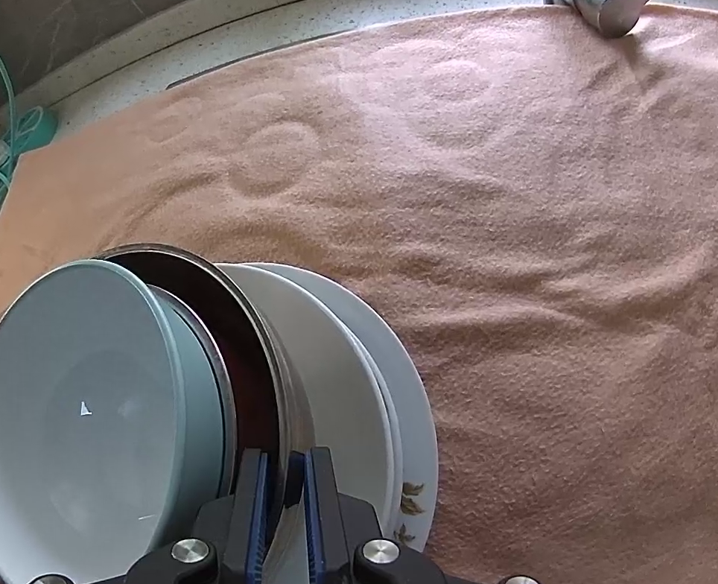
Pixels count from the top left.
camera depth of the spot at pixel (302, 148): 29 centimeters
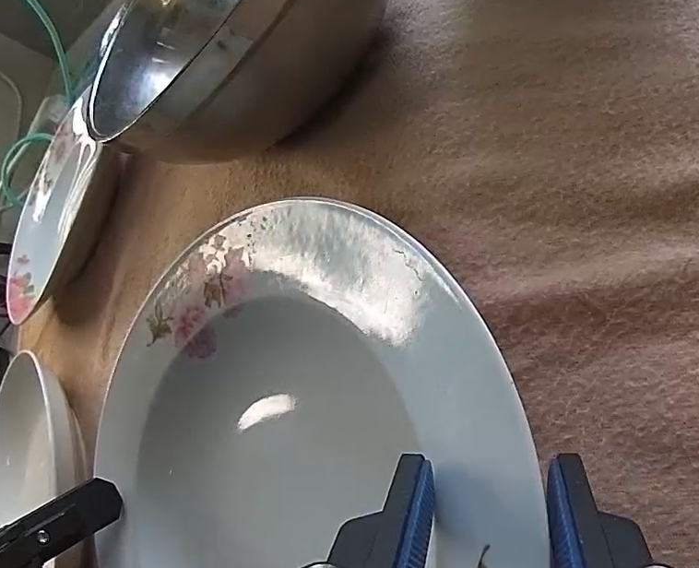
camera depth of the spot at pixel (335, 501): 16 centimeters
